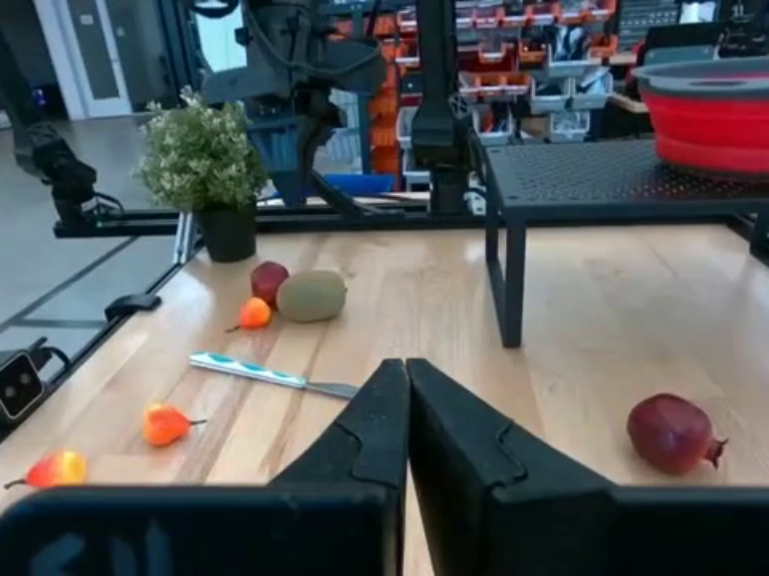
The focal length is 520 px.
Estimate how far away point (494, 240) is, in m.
0.626
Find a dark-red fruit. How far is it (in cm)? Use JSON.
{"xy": [667, 423], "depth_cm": 32.0}
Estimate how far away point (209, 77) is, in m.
0.360
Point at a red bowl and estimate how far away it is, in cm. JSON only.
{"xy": [756, 117], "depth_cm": 36.7}
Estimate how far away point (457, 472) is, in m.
0.068
